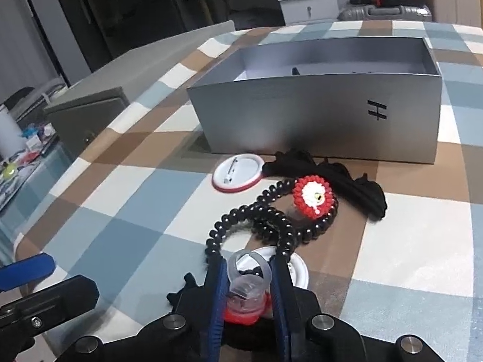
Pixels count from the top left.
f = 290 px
Input: What's the minimum gripper opening that fits around the red-rimmed pin badge at (238, 170), in centimeters? Roughly is fine.
Output: 4 cm.
Input: Any idea how far the red-rimmed pin badge at (238, 170) is from the open silver box at (317, 128), in centimeters? Roughly is fine.
Output: 7 cm.
Input: Which is closest to the camera between the red-rimmed pin badge at (238, 170) and the red beaded charm at (313, 196)?
Output: The red beaded charm.
Input: The open silver box at (317, 128) is how far from the camera, in centimeters? Roughly is fine.
Output: 19 cm.
